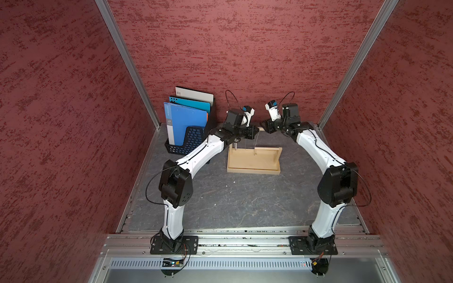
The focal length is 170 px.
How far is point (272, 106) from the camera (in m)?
0.781
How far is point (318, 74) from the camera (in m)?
0.971
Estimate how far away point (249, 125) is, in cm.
75.2
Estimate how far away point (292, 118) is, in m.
0.697
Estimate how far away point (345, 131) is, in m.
1.014
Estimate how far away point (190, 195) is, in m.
0.548
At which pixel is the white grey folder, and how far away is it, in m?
(193, 95), 0.997 m
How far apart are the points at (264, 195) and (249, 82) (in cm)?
64.6
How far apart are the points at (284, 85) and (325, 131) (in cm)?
50.5
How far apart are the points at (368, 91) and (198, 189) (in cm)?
99.9
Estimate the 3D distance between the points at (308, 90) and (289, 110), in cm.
47.1
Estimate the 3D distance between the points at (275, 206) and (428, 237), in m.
0.535
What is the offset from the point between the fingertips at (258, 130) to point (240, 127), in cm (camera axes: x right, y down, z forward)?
-9.5, -0.6, -11.1
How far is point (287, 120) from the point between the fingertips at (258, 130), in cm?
17.7
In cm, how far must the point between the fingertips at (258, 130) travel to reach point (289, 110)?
19.5
